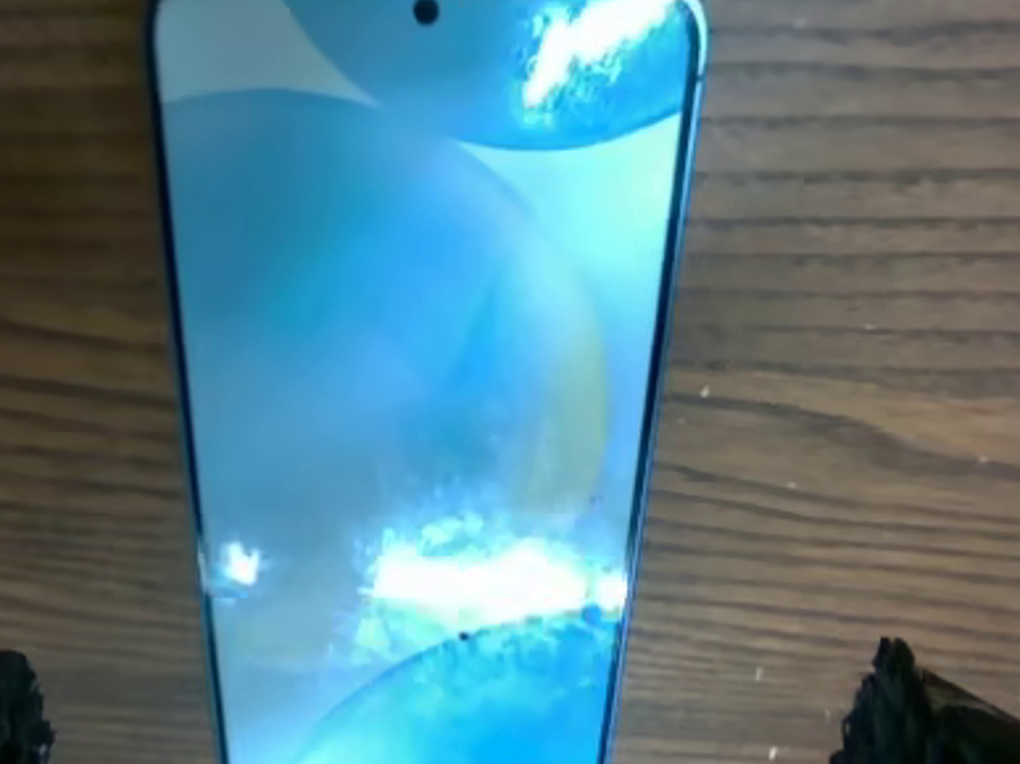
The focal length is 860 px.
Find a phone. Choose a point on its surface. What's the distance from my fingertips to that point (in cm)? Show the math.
Where the fingertips would meet: pixel (451, 702), depth ≈ 9.5 cm
Phone: pixel (425, 122), depth ≈ 12.0 cm
Ahead = object depth − fingertip depth = 12.0 − 9.5 = 2.5 cm
Right of the fingertips ≈ -0.4 cm
Down from the fingertips ≈ -7.2 cm
Total distance = √(ahead² + right² + down²) = √(2.5² + (-0.4)² + (-7.2)²) = 7.6 cm
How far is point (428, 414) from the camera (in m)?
0.137
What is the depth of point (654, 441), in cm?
14.2
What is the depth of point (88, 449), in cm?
14.8
